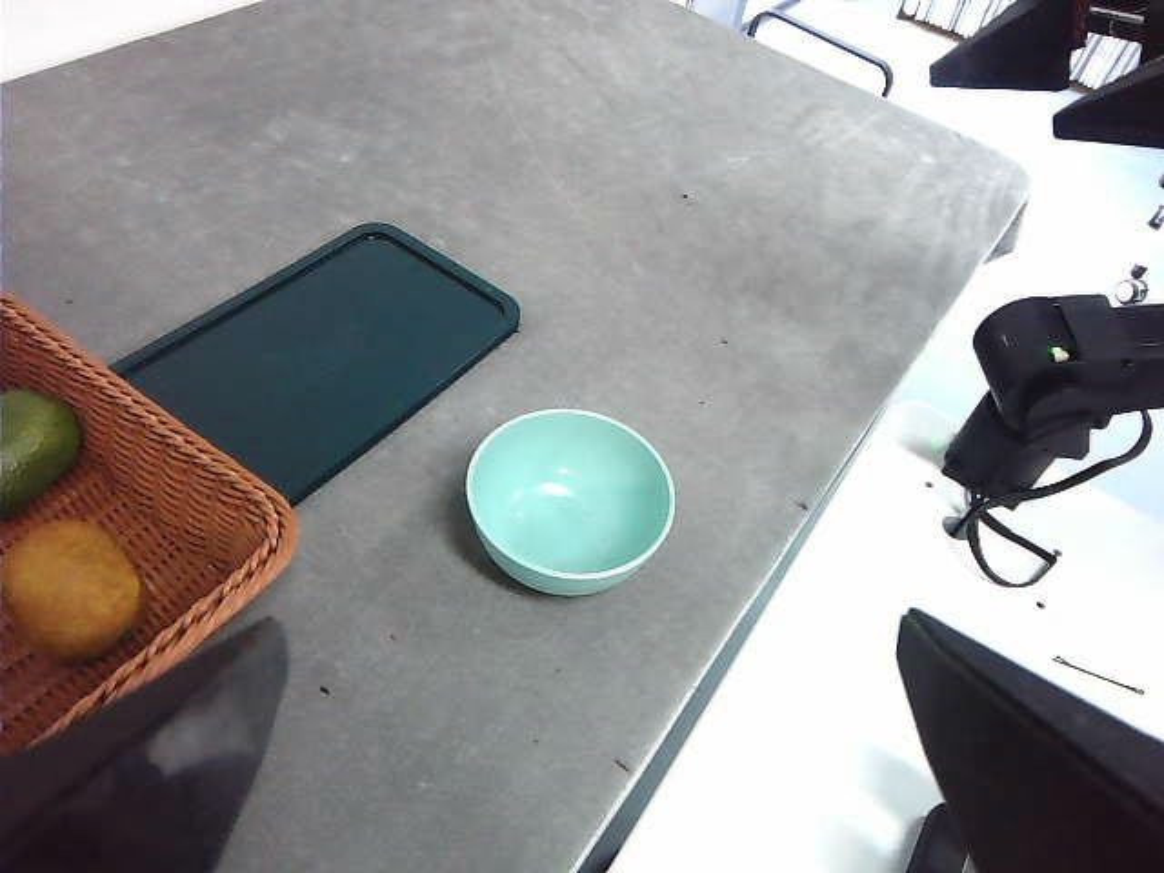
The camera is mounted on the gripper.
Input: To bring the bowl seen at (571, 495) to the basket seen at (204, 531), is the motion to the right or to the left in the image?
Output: Left
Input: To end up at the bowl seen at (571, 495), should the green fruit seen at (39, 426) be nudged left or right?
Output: Right
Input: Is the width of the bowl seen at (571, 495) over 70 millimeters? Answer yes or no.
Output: Yes
